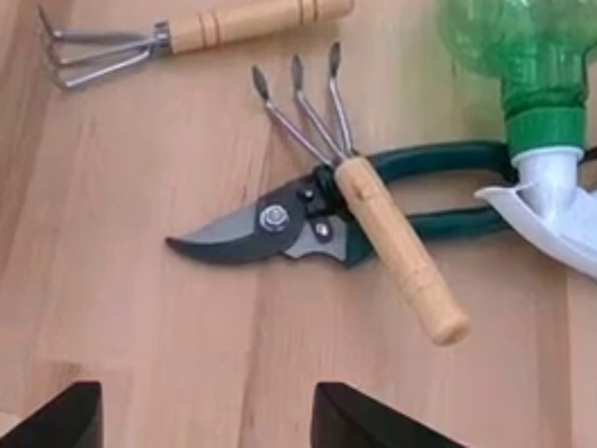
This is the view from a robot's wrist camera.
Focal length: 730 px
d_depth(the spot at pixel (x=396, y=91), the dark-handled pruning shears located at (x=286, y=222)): 0.05 m
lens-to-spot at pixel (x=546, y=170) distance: 0.33 m
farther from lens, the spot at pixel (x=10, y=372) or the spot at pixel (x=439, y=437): The spot at pixel (x=10, y=372)
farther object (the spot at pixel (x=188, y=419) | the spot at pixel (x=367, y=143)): The spot at pixel (x=367, y=143)
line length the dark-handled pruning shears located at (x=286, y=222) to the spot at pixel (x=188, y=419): 0.10 m
